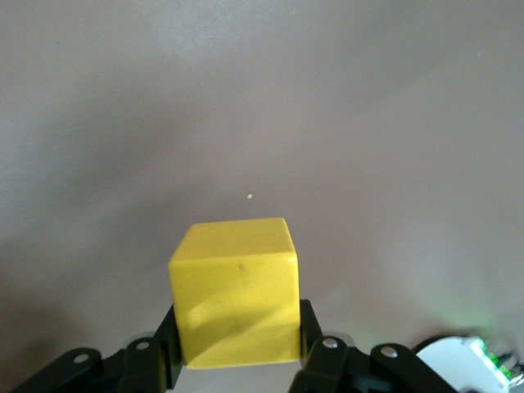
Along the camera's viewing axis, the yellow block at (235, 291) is 12.1 centimeters out.
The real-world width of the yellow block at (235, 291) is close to 4.9 centimeters.
